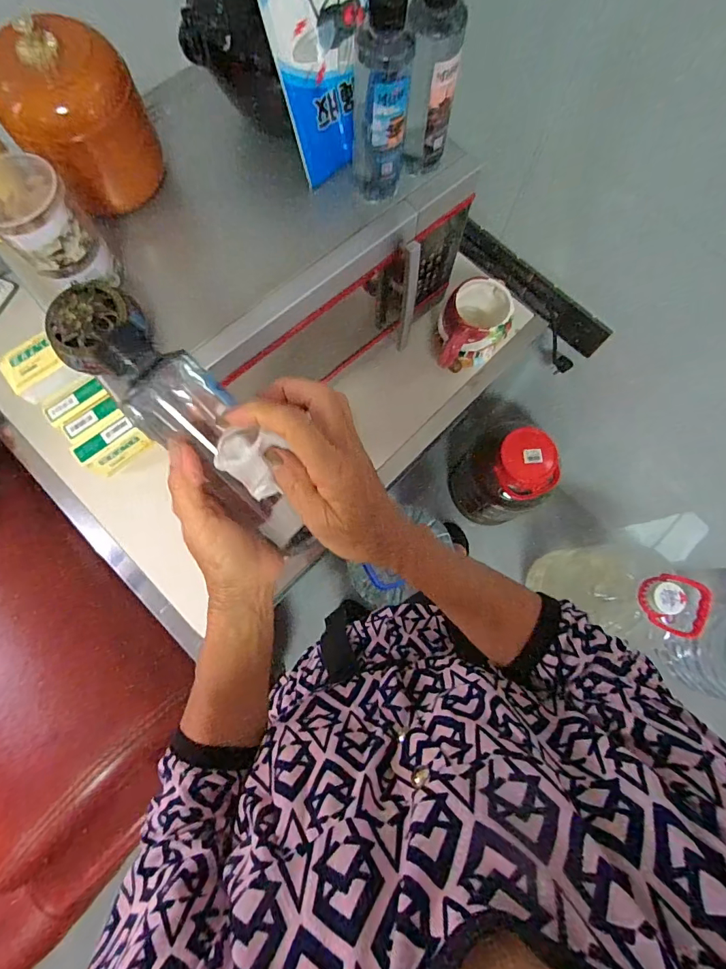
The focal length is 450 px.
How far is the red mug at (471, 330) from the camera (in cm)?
73.2
